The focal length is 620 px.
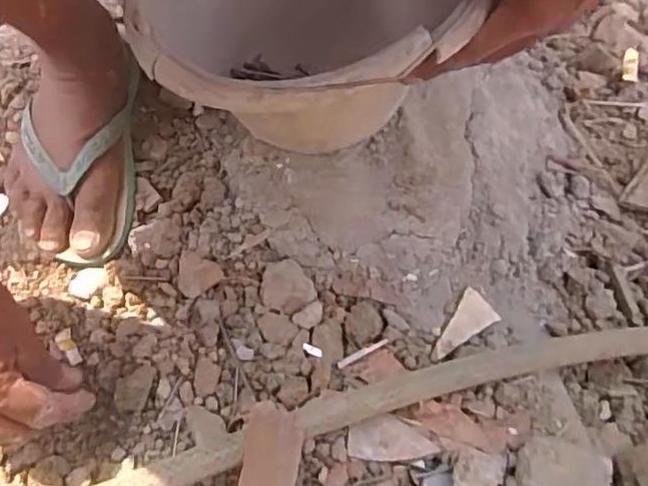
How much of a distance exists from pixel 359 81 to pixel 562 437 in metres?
0.303

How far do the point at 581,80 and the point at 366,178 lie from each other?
0.288m

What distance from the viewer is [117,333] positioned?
1.588 feet

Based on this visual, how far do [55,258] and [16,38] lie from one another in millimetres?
281

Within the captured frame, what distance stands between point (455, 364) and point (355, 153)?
20.0 cm

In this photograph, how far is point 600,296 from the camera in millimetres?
581

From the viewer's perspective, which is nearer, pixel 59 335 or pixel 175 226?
pixel 59 335

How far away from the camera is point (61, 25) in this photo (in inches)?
17.61

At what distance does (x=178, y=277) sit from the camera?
514mm

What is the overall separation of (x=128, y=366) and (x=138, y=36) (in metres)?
0.247

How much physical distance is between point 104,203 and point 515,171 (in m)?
0.370

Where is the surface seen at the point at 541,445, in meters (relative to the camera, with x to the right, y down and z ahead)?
(0.147, 0.140, 0.468)

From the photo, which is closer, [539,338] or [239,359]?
[239,359]

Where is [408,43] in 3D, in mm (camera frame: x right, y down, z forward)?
(50, -127, 398)

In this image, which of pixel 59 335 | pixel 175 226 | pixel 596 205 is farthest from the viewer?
pixel 596 205

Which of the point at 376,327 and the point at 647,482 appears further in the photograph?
the point at 647,482

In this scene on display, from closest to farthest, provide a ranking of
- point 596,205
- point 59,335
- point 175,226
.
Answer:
1. point 59,335
2. point 175,226
3. point 596,205

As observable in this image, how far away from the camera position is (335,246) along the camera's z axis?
530 millimetres

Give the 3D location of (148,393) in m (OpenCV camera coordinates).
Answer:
(-0.135, 0.113, 0.458)

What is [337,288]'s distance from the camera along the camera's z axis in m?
0.518

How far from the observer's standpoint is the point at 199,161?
1.847 feet

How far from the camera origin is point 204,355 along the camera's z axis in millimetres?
482

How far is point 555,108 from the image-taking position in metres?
0.661
